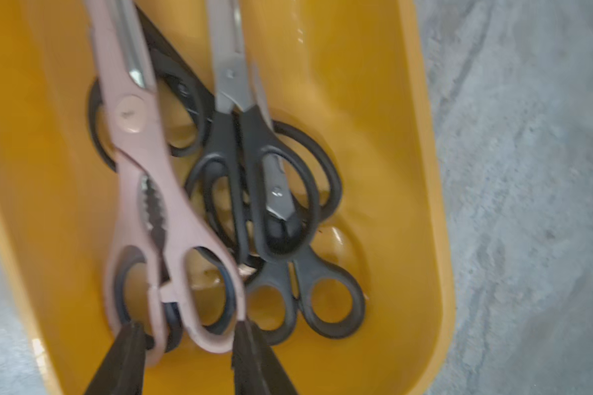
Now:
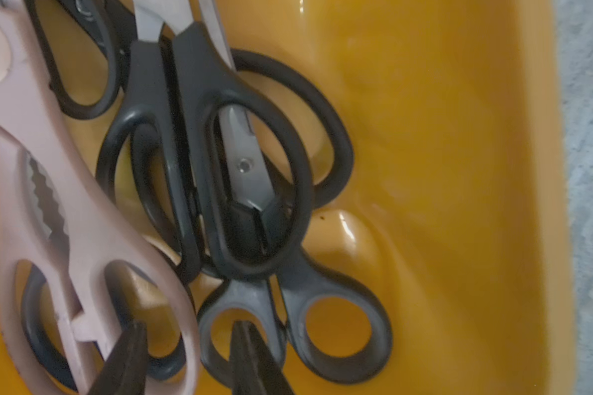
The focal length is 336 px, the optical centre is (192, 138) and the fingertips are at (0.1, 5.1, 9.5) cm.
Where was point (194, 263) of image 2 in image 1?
[244, 252]
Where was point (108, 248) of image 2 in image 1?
[195, 239]
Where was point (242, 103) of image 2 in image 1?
[279, 153]
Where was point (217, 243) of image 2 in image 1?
[259, 240]
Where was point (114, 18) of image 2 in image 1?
[205, 96]
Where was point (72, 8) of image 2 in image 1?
[176, 88]
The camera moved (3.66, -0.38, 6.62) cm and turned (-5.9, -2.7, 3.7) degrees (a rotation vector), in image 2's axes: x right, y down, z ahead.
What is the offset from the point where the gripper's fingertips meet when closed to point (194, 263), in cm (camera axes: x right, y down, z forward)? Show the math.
In image 1: (244, 252)
Lens distortion: small
Without the rotation = (244, 252) rotated by (5.9, 2.7, -3.7) degrees = (265, 211)
Shift in x = 265 - 194 = 71 px
Pixels from centre = 265 - 192 = 73 px
Depth = (focal length * move right - pixels from centre * move ahead) / shift = (336 * 3.66 - 73 * 6.62) / 71 = (1229.76 - 483.26) / 71 = 746.5 / 71 = 10.5 cm
Right of the camera ~ 0.1 cm
Down from the camera ~ 3.7 cm
From the fingertips = (right, down, depth) - fingertips = (0.1, 3.7, 10.5) - (0.1, 5.1, 9.5) = (0.0, -1.4, 1.0) cm
Between the fingers? no
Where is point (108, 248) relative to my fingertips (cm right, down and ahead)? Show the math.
In image 1: (195, 239)
Lens distortion: small
Without the rotation = (195, 239) rotated by (5.9, 2.7, -3.7) degrees = (216, 202)
Shift in x = 216 - 108 = 108 px
Pixels from centre = 216 - 192 = 24 px
Depth = (focal length * move right - pixels from centre * move ahead) / shift = (336 * 3.66 - 24 * 6.62) / 108 = (1229.76 - 158.88) / 108 = 1070.88 / 108 = 9.9 cm
Right of the camera ~ -2.5 cm
Down from the camera ~ 3.0 cm
From the fingertips = (right, down, depth) - fingertips = (-2.5, 3.0, 9.9) - (0.1, 5.1, 9.5) = (-2.6, -2.1, 0.4) cm
Between the fingers? maybe
